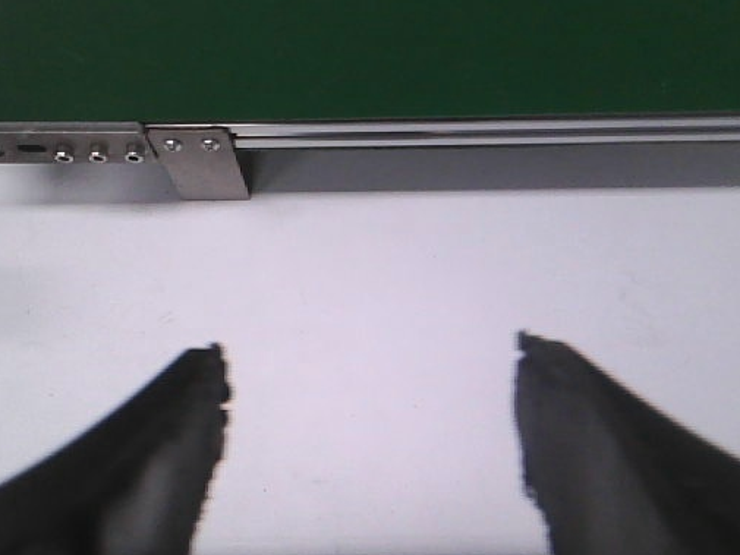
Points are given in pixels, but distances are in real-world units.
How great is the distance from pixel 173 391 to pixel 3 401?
26.5cm

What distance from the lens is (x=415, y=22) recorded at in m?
0.31

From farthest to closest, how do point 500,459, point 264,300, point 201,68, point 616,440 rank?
1. point 264,300
2. point 500,459
3. point 201,68
4. point 616,440

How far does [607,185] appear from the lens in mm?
359

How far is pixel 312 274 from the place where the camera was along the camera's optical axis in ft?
1.13

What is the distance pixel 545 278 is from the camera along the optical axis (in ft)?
1.13

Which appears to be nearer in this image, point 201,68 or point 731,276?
point 201,68

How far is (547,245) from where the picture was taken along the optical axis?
1.147 ft

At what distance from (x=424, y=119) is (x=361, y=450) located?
14.6 cm

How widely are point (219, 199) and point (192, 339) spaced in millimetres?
70

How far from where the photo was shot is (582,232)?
35.2cm

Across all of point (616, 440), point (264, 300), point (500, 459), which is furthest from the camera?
point (264, 300)

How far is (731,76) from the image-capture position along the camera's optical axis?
299 mm

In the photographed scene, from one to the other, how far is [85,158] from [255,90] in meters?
0.08

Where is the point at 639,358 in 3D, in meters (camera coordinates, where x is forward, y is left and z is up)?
(0.333, -0.123, -0.036)

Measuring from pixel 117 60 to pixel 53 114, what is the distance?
0.04 meters

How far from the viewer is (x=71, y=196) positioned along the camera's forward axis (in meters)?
0.36

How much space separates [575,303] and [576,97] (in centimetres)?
9.9

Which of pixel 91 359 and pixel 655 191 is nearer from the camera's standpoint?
pixel 91 359

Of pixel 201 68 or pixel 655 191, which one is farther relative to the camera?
pixel 655 191

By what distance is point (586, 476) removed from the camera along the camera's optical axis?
0.313 feet

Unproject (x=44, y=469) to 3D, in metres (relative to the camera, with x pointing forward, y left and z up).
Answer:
(0.083, 0.036, -0.021)

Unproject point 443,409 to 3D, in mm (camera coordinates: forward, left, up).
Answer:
(327, -33, -59)
